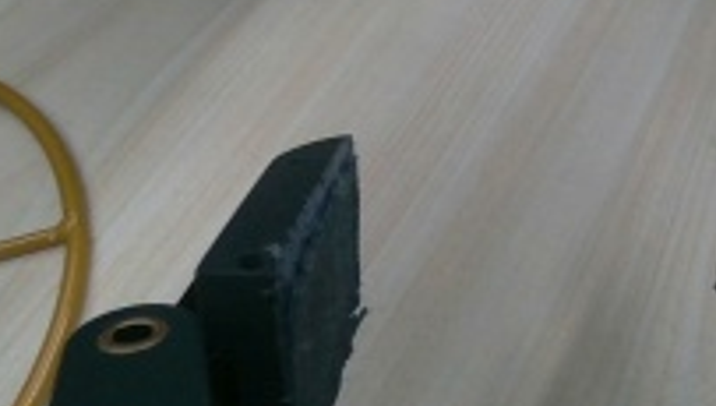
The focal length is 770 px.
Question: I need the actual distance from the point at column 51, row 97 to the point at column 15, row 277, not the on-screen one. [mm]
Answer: Around 54 millimetres.

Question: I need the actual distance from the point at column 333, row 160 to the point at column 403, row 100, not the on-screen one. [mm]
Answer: Around 104 millimetres.

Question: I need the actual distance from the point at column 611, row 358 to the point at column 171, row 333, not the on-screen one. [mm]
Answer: Around 107 millimetres.

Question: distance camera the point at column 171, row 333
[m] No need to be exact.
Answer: It's about 0.07 metres away.

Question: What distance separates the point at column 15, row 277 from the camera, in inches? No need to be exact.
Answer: About 7 inches from the camera.

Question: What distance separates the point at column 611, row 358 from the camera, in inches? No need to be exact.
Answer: Close to 6 inches.

